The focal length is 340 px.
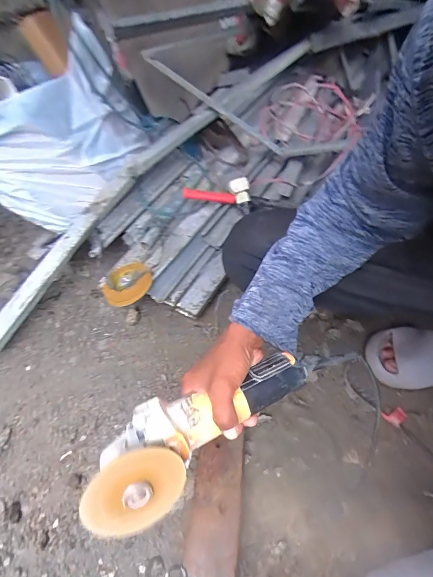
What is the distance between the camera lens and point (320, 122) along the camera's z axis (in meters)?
1.025

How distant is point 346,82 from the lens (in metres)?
1.074

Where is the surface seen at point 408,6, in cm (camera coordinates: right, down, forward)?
(62.2, -91.5, 109.9)

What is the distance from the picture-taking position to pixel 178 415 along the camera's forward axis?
0.381 metres

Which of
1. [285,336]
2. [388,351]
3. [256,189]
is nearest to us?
[285,336]

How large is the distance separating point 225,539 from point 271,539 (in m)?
0.089

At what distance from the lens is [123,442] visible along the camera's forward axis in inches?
14.16

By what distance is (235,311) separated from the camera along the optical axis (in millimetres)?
423

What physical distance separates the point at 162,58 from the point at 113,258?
1.706ft

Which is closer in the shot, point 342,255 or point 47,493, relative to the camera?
point 342,255

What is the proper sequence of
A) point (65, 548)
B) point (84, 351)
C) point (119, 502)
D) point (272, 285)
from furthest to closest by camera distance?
point (84, 351) → point (65, 548) → point (272, 285) → point (119, 502)

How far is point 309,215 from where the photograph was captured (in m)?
0.418

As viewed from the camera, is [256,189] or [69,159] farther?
[256,189]

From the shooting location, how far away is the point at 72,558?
525 mm

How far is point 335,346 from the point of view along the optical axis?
0.692 meters

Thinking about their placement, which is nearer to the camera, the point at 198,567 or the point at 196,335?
the point at 198,567

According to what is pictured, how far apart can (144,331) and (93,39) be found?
2.160ft

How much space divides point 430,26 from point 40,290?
0.772 metres

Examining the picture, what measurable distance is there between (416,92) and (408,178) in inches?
3.41

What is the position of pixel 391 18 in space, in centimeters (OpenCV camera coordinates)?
(55.7, -86.1, 108.0)

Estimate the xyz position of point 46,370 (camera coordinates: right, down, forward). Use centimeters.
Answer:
(-36.1, 17.4, 71.8)

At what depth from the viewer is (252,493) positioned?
55.0 centimetres

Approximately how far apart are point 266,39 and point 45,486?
1261 millimetres
